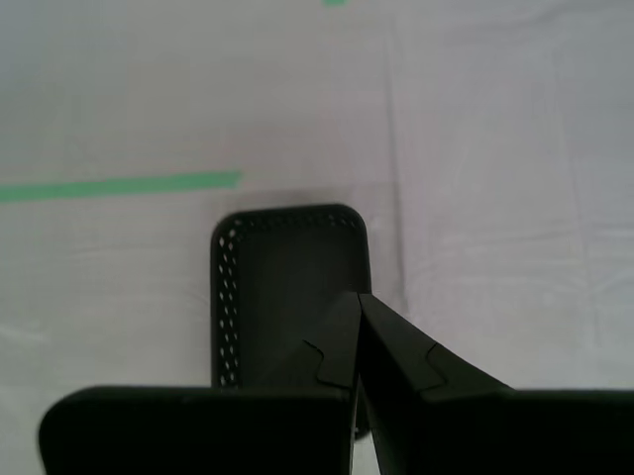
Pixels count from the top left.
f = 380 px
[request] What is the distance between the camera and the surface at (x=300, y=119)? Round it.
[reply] Around 41 cm.
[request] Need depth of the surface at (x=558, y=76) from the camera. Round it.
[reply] Around 39 cm.
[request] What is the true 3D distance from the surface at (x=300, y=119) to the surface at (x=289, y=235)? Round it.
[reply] Around 12 cm.
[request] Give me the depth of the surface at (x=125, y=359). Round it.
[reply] Around 38 cm.
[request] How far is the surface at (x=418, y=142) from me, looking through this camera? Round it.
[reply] Around 39 cm.
